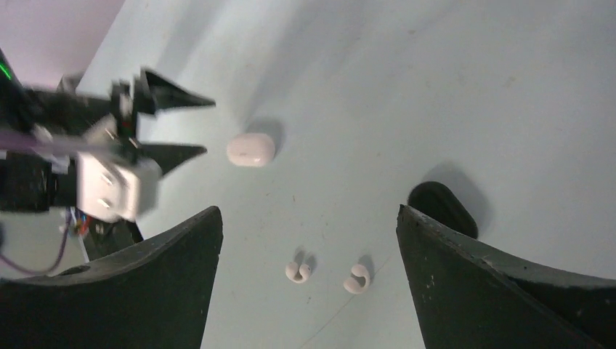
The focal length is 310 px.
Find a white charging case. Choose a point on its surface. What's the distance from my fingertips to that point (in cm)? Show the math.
Where the fingertips would meet: at (309, 211), depth ≈ 14.9 cm
White charging case: at (250, 148), depth ≈ 38.1 cm
Forward = object depth − fingertip depth = 38.1 − 14.9 = 23.2 cm
Right of the fingertips ≈ -7.2 cm
Down from the fingertips ≈ -5.0 cm
Distance = √(forward² + right² + down²) = √(23.2² + (-7.2)² + (-5.0)²) = 24.8 cm
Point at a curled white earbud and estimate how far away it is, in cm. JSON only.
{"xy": [298, 273], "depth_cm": 34.2}
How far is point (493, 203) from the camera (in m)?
0.259
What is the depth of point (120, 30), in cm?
59.2
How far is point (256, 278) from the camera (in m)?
0.369
